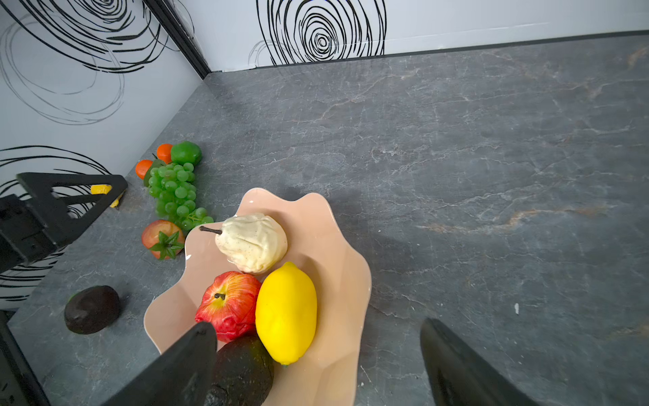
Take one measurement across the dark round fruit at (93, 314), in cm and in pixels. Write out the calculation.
True size ≈ 6.0 cm
Opposite edges: (85, 289), (99, 330)
Size in the image = sqrt((99 - 85)^2 + (330 - 289)^2) = 43 px
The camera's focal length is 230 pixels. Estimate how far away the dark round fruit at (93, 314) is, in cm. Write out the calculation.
Depth = focal length * true size / size in the image = 230 * 6.0 / 43 = 32.1 cm
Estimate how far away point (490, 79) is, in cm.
34.6
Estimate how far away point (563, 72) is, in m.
0.31
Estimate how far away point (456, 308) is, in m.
0.23
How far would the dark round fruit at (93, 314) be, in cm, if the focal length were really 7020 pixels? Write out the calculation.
Depth = focal length * true size / size in the image = 7020 * 6.0 / 43 = 979.5 cm
